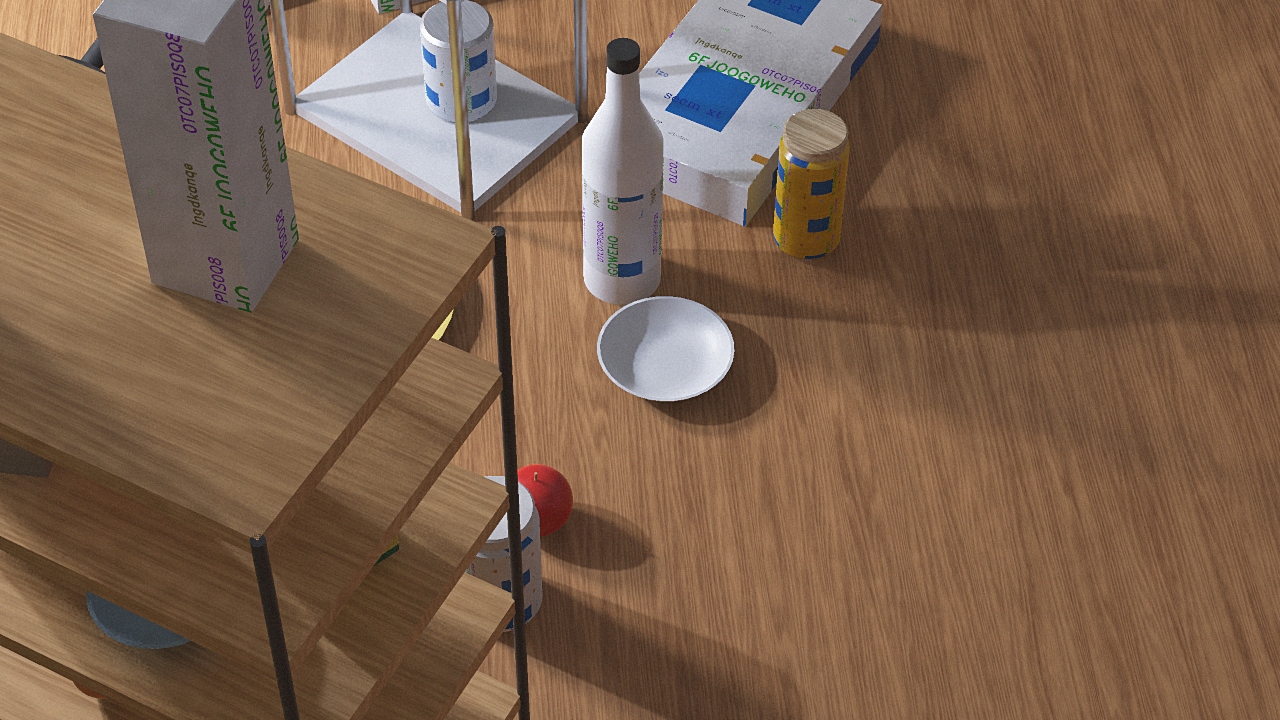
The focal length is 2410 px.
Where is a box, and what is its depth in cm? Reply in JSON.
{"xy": [201, 142], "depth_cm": 133.7}
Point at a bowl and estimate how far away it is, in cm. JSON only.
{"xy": [665, 348], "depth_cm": 230.9}
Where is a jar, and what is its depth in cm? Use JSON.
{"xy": [811, 183], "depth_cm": 230.2}
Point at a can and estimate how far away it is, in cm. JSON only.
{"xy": [475, 60], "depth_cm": 242.6}
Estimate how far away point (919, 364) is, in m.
2.304
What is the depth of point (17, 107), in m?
1.553
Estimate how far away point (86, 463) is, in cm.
136.9
